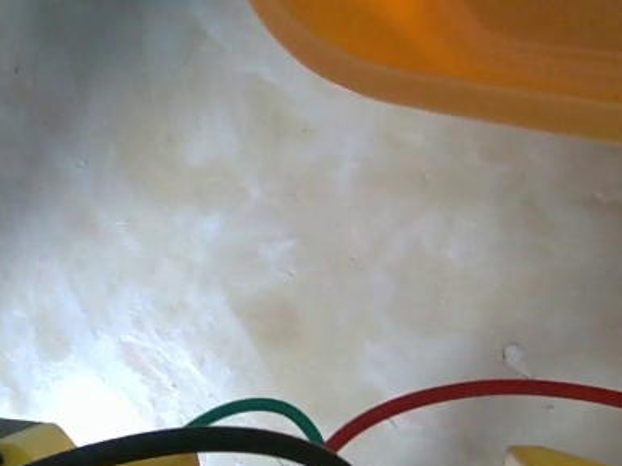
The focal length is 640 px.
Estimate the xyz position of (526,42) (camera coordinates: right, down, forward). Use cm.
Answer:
(5.3, -4.7, 15.4)

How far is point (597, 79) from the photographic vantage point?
0.476 ft

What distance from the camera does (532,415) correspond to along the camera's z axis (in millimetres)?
159

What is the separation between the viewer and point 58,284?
26.2 centimetres

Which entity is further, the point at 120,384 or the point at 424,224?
the point at 120,384

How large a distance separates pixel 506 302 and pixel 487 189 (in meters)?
0.030

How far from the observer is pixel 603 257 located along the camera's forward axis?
0.487ft

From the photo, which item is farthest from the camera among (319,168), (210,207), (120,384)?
(120,384)

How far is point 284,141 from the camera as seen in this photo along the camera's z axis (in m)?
0.199

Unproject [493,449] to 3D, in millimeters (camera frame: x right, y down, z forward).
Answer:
(49, 57, 165)

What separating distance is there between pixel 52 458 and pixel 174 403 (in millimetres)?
153

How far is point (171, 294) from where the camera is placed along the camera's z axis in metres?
0.227

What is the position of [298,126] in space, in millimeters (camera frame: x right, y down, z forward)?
(-3, -33, 196)

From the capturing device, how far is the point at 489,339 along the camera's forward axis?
165 millimetres

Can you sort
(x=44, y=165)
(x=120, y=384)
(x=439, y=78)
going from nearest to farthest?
1. (x=439, y=78)
2. (x=120, y=384)
3. (x=44, y=165)

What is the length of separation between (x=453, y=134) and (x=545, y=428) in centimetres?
8.0

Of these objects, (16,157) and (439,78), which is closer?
(439,78)

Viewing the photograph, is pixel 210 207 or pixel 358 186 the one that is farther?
pixel 210 207

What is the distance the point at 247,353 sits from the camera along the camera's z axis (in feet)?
0.687

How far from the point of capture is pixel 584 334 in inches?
5.96

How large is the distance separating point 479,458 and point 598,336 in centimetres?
4.7

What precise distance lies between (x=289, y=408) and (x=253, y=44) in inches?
4.57

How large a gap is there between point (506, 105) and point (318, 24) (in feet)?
0.137
